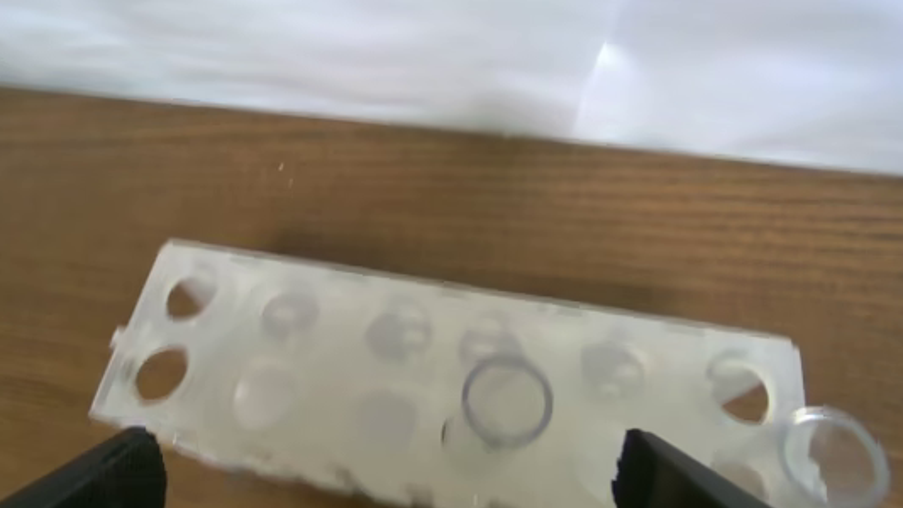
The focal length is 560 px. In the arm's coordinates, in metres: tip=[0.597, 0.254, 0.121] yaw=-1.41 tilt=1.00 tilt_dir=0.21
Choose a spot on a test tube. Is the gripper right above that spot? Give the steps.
Test tube: at (805, 471)
Spot straight below the gripper: (401, 500)
Error right in the picture ≈ 0.095 m
Error up in the picture ≈ 0.007 m
Picture right, in the arm's axes = (cos(yaw), sin(yaw)) = (cos(-1.41), sin(-1.41)) = (0.160, -0.987)
Picture up, in the arm's axes = (-sin(yaw), cos(yaw)) = (0.987, 0.160)
Move = error right · picture right + error up · picture up = 0.095 · (0.160, -0.987) + 0.007 · (0.987, 0.160) = (0.022, -0.093) m
Target = tip + move = (0.597, 0.254) + (0.022, -0.093) = (0.619, 0.161) m
Distance to move = √(0.022² + (-0.093)²) = 0.096 m
Lined up (within 0.02 m)? 0.096 ≥ 0.02, so no
